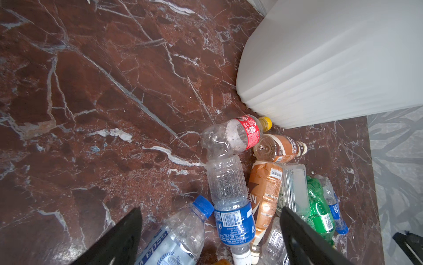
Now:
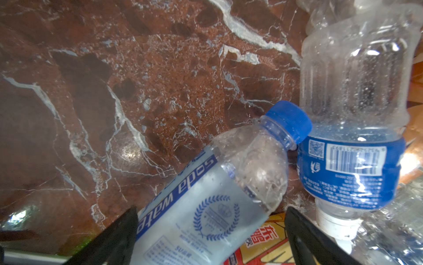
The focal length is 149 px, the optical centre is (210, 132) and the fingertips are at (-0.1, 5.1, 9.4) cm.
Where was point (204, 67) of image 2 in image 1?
[159, 181]
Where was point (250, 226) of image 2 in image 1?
out of view
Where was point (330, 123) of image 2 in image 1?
[219, 203]
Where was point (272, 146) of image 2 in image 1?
[194, 221]
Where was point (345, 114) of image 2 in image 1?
[223, 198]
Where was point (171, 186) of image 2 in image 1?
[142, 257]
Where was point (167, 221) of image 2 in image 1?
out of view
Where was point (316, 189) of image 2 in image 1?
[223, 239]
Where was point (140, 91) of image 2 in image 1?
[122, 201]
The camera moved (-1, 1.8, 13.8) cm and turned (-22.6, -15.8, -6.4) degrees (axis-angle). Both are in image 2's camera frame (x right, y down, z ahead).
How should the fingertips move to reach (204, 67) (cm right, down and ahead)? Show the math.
In image 1: (159, 181)
Lens distortion: small, but non-square pixels can throw off triangulation
Estimated depth ~ 12.4 cm
Right of the camera ~ -0.5 cm
Down from the camera ~ -5.0 cm
Offset = (right, down, depth) - fingertips = (-0.5, -5.0, 12.4) - (-0.1, 5.1, 9.4) = (-0.4, -10.1, 3.0) cm
Between the fingers? no
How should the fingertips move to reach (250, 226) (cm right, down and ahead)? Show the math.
In image 1: out of view, so can't triangulate
Estimated depth ~ 9.8 cm
Right of the camera ~ 2.6 cm
Down from the camera ~ 5.8 cm
Offset = (right, down, depth) - fingertips = (2.6, 5.8, 9.8) - (-0.1, 5.1, 9.4) = (2.7, 0.7, 0.4) cm
Between the fingers? maybe
